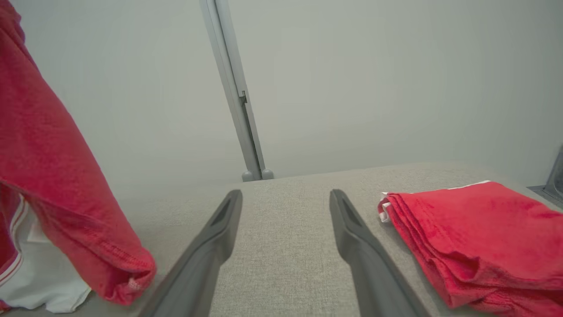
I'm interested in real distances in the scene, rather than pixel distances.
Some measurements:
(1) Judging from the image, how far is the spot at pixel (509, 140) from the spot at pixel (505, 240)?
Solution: 69.6 cm
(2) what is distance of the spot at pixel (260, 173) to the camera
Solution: 77.2 cm
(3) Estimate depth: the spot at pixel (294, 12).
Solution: 52.8 cm
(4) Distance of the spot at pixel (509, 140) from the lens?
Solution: 62.2 cm
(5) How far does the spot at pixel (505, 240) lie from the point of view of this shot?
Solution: 16.6 cm
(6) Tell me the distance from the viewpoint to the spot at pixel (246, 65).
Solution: 59.5 cm
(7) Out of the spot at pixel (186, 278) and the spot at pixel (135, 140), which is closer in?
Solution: the spot at pixel (186, 278)
